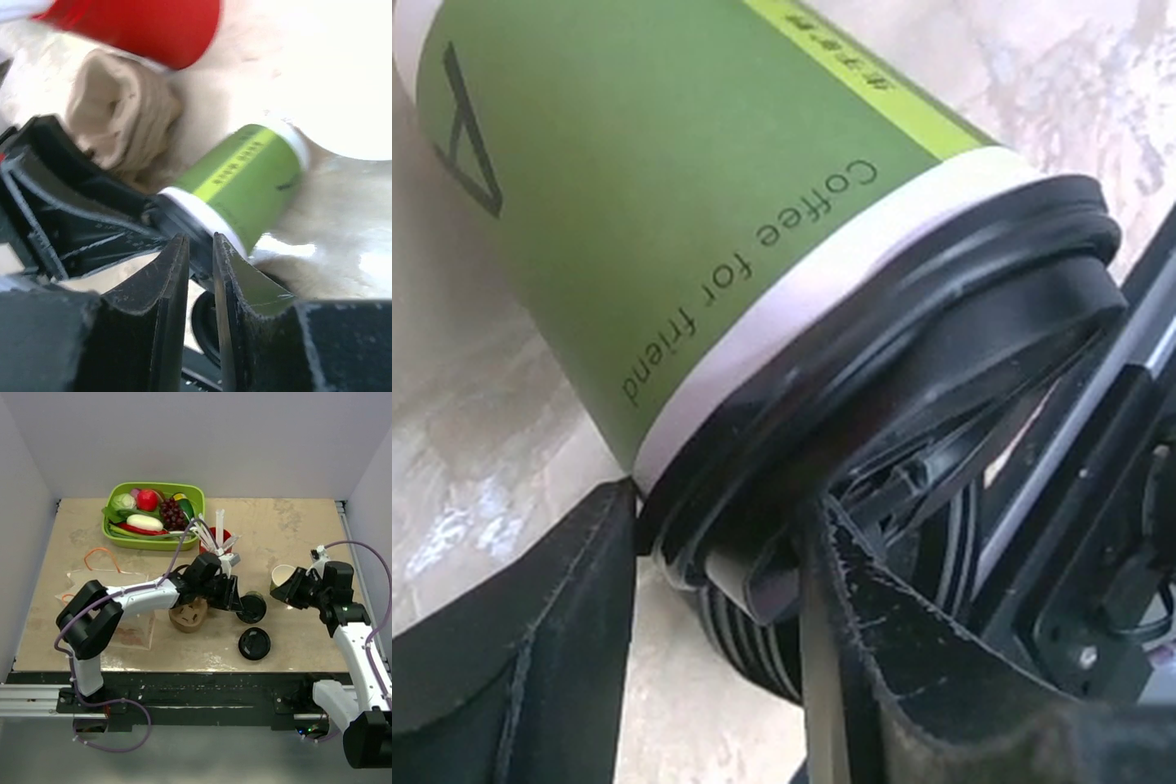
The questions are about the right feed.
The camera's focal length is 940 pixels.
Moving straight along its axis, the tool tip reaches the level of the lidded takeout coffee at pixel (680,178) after 1 inch.
